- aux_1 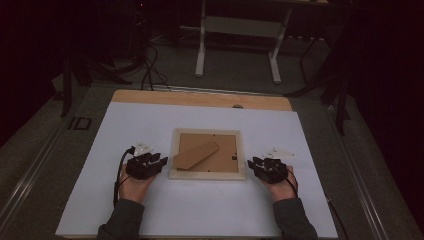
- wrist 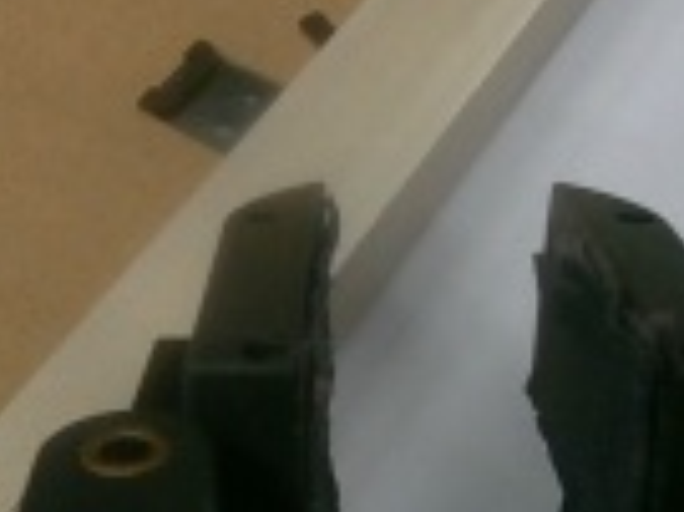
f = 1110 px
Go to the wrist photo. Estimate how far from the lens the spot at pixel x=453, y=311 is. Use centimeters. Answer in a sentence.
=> In camera coordinates, the spot at pixel x=453, y=311 has a depth of 15.4 cm.
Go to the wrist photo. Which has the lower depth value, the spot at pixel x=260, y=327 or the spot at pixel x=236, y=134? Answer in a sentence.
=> The spot at pixel x=260, y=327 and the spot at pixel x=236, y=134 differ in depth, and the closer of them is the spot at pixel x=260, y=327.
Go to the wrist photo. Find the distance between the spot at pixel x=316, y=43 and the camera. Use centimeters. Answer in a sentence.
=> From the lens, the spot at pixel x=316, y=43 is about 16.0 cm away.
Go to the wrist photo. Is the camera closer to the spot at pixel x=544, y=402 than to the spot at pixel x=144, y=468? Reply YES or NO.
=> NO
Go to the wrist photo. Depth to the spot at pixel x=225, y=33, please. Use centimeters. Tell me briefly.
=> The spot at pixel x=225, y=33 sits 16.3 cm from the camera.
